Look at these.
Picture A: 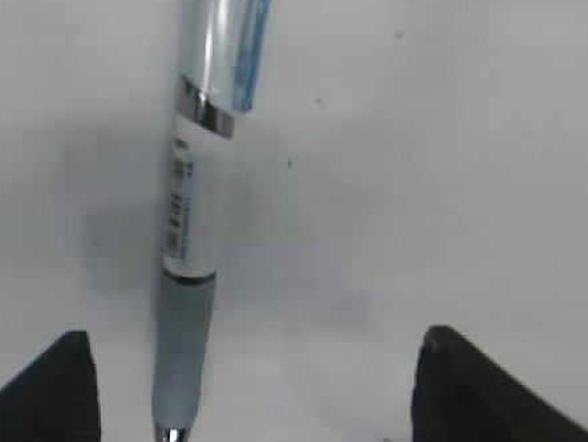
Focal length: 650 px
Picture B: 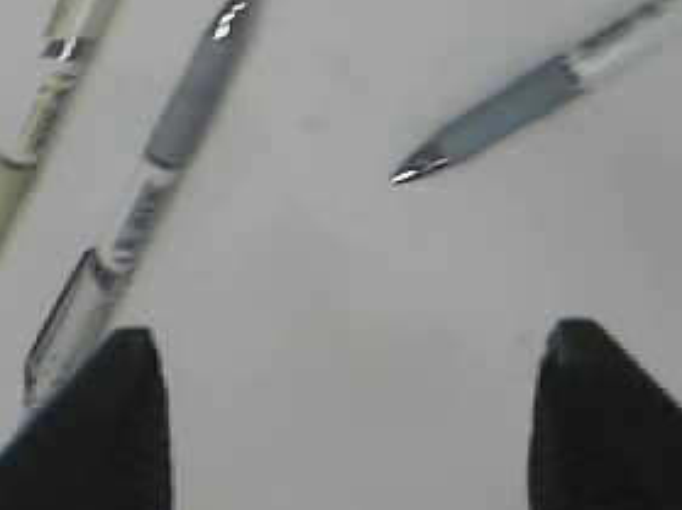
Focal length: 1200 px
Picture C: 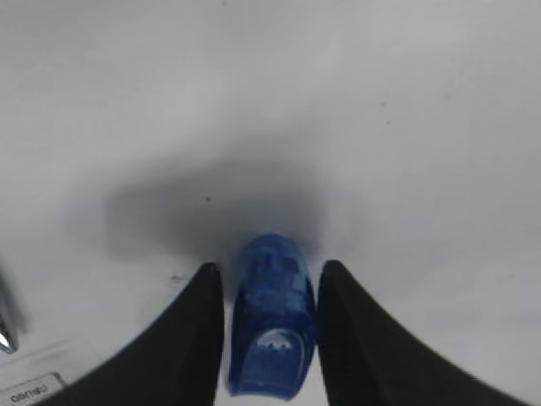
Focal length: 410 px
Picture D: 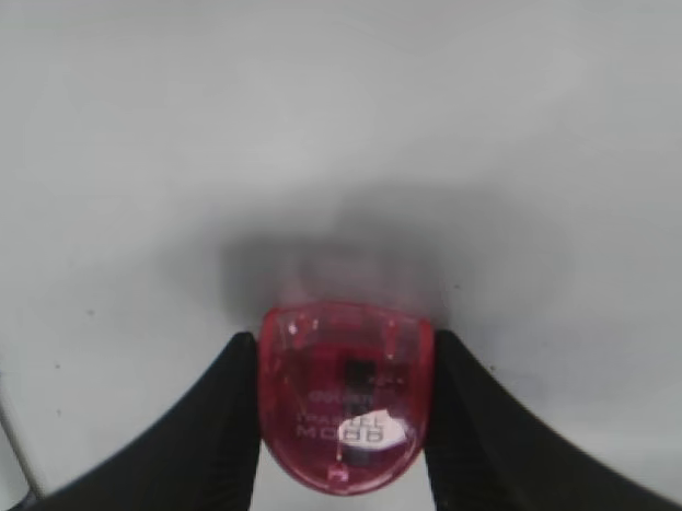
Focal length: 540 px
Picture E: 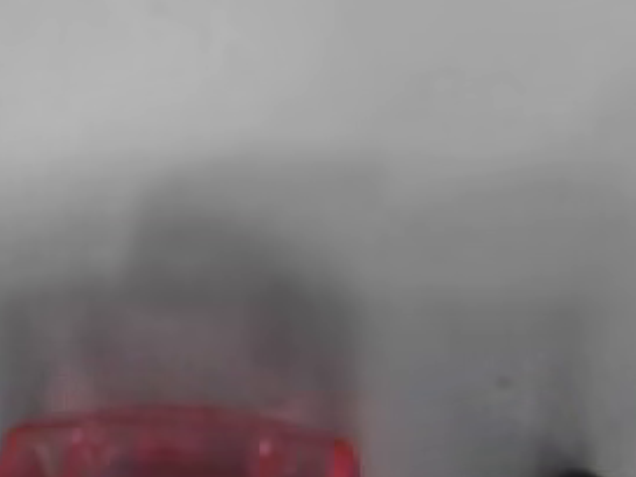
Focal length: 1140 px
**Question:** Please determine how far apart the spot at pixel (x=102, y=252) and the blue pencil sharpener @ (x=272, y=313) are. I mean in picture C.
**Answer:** 5.9 cm

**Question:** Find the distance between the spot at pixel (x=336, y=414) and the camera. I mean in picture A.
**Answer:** 17.3 cm

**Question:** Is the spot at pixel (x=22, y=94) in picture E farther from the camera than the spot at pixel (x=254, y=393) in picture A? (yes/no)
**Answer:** no

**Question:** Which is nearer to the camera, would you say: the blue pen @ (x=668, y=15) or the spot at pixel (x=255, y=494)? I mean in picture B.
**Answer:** the blue pen @ (x=668, y=15)

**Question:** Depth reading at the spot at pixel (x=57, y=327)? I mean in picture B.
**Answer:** 35.6 cm

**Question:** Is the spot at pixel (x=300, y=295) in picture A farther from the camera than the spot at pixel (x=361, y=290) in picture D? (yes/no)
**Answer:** yes

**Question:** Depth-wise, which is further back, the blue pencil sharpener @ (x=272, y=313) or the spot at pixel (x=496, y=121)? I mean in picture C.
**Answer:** the spot at pixel (x=496, y=121)

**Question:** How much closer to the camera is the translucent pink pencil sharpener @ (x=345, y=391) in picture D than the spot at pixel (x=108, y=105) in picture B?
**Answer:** 23.8 cm

